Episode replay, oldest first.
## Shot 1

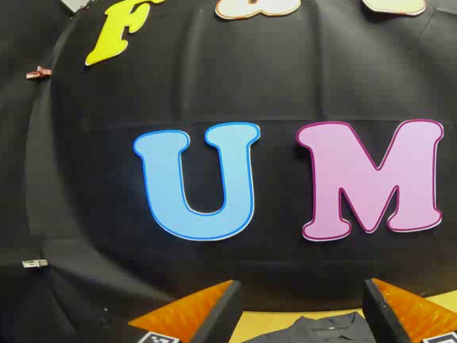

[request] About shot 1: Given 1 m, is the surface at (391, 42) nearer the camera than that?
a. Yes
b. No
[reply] a.
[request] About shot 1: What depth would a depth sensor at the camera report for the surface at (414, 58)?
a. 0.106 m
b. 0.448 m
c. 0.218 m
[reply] b.
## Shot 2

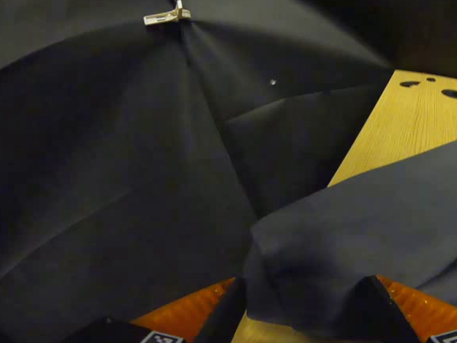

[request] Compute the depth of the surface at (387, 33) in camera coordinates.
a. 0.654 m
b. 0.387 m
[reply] b.
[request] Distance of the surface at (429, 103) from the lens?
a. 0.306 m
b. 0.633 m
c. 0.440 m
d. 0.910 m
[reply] a.
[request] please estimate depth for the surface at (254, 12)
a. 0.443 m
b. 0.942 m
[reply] a.
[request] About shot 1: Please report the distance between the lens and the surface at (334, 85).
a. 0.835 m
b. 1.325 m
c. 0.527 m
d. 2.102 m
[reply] c.
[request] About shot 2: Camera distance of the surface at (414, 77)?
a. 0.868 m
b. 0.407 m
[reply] b.
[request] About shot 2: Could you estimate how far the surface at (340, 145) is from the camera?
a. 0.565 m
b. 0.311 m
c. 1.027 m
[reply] a.
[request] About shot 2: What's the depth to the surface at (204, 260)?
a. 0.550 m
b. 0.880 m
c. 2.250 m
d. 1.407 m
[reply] a.
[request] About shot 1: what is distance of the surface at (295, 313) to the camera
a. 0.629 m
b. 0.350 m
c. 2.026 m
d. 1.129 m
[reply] a.
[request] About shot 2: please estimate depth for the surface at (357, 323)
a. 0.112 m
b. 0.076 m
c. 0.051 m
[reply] a.
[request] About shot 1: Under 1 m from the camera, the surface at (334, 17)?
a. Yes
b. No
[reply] a.
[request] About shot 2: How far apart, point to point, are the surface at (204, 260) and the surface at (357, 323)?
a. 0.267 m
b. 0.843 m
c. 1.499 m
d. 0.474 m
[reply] d.
